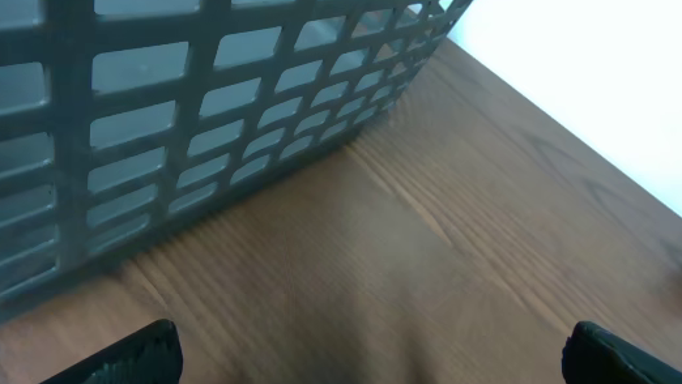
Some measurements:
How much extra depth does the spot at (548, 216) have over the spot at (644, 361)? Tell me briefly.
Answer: Something like 33.7 centimetres.
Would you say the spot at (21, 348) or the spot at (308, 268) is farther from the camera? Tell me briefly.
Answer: Probably the spot at (308, 268).
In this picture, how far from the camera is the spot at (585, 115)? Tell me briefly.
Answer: Maybe 54.4 centimetres.
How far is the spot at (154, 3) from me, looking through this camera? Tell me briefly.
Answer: Close to 33.1 centimetres.
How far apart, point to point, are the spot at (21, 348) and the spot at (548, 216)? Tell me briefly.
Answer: 40.7 centimetres
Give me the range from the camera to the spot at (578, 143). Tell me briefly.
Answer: The spot at (578, 143) sits about 54.7 centimetres away.
